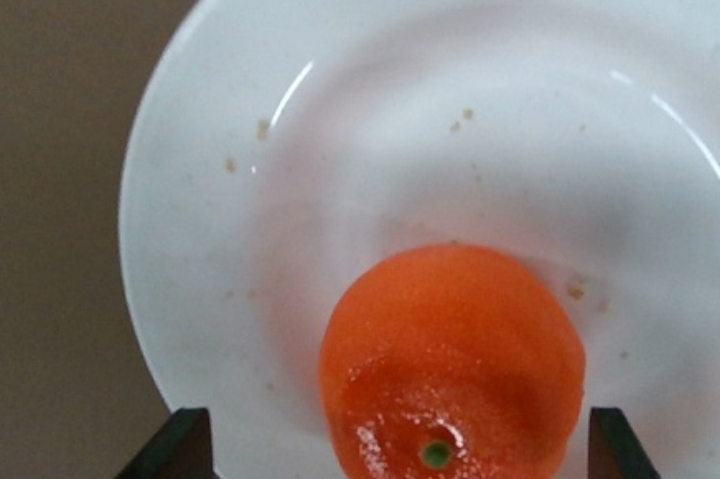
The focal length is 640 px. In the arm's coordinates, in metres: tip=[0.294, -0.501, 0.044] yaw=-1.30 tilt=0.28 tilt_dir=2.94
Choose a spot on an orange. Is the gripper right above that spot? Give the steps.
Orange: pixel (453, 361)
Spot straight below the gripper: (401, 421)
Offset right in the image ≈ 0.015 m
Offset up in the image ≈ 0.023 m
Image right, in the arm's axes = (cos(yaw), sin(yaw)) = (cos(-1.30), sin(-1.30)) = (0.267, -0.964)
Image up, in the arm's axes = (-sin(yaw), cos(yaw)) = (0.964, 0.267)
Move = offset right × image right + offset up × image up = 0.015 × (0.267, -0.964) + 0.023 × (0.964, 0.267) = (0.026, -0.008) m
Target = tip + move = (0.294, -0.501) + (0.026, -0.008) = (0.320, -0.509) m
Distance to move = √(0.026² + (-0.008)²) = 0.027 m
Lined up (within 0.02 m)? 0.027 ≥ 0.02, so no
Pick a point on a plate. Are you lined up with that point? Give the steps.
Plate: pixel (577, 61)
Spot straight below the gripper: (401, 421)
Offset right in the image ≈ 0.044 m
Offset up in the image ≈ 0.084 m
Image right, in the arm's axes = (cos(yaw), sin(yaw)) = (cos(-1.30), sin(-1.30)) = (0.267, -0.964)
Image up, in the arm's axes = (-sin(yaw), cos(yaw)) = (0.964, 0.267)
Move = offset right × image right + offset up × image up = 0.044 × (0.267, -0.964) + 0.084 × (0.964, 0.267) = (0.093, -0.020) m
Target = tip + move = (0.294, -0.501) + (0.093, -0.020) = (0.387, -0.521) m
Distance to move = √(0.093² + (-0.020)²) = 0.095 m
Lined up (within 0.02 m)? 0.095 ≥ 0.02, so no
